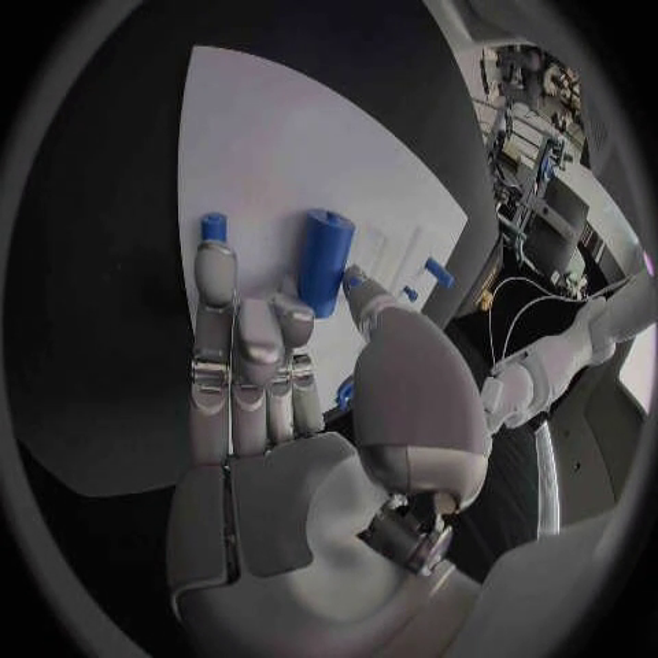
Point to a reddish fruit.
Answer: I can't find the reddish fruit in this picture.
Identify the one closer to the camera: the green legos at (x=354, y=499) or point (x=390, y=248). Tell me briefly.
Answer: I can't spot any green legos.
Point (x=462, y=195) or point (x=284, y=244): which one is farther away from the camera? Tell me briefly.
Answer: Point (x=462, y=195).
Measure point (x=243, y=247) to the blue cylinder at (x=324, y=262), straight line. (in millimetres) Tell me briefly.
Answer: Straight line: 54 millimeters.
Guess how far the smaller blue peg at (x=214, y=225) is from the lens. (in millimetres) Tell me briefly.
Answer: That's 79 millimeters.
